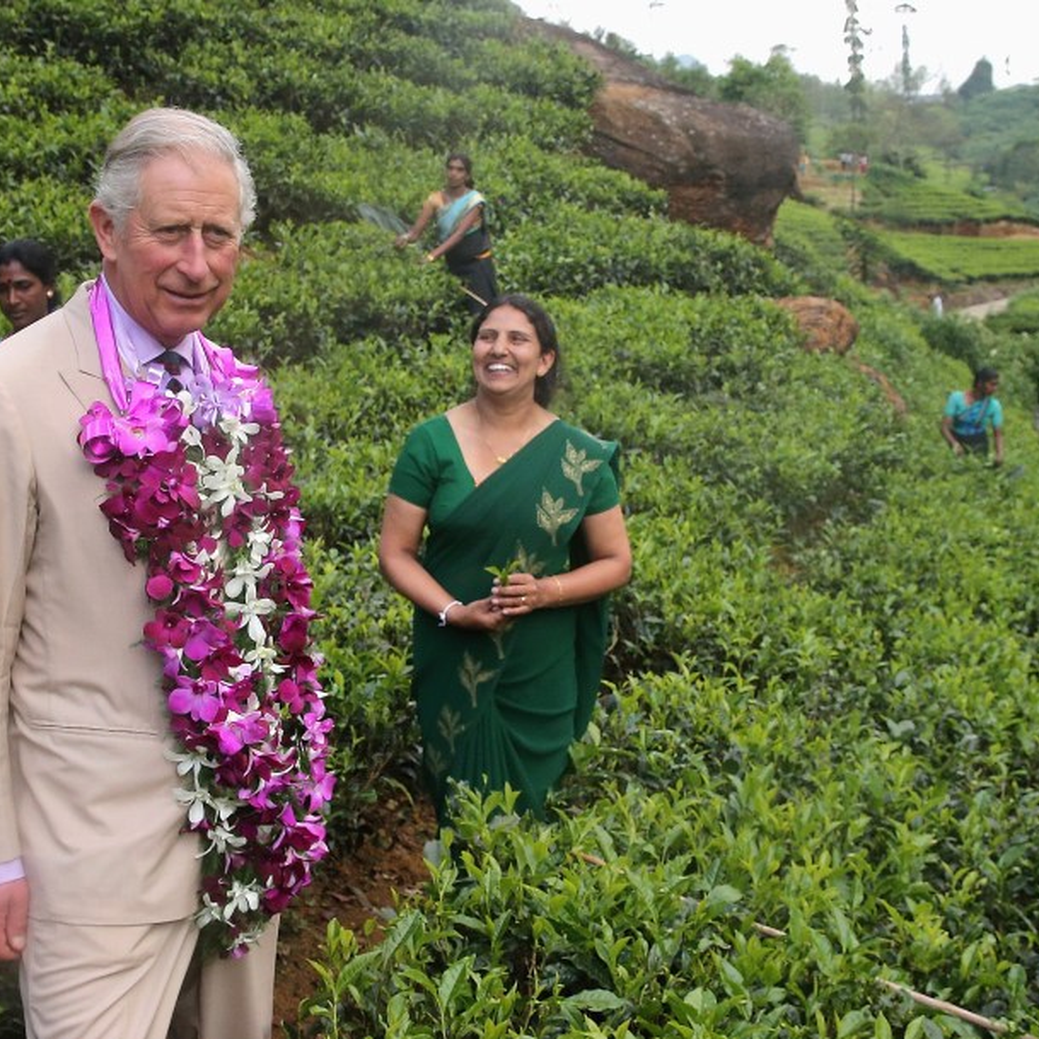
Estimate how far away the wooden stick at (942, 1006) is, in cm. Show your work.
Edge pixels: (876, 981), (1008, 1032)
Actual size ~ 30.5 cm
Apparent size = sqrt((1008 - 876)**2 + (1032 - 981)**2) = 142 px
Focal length ~ 1130 px
Depth = focal length * actual size / apparent size = 1130 * 30.5 / 142 = 242.7 cm
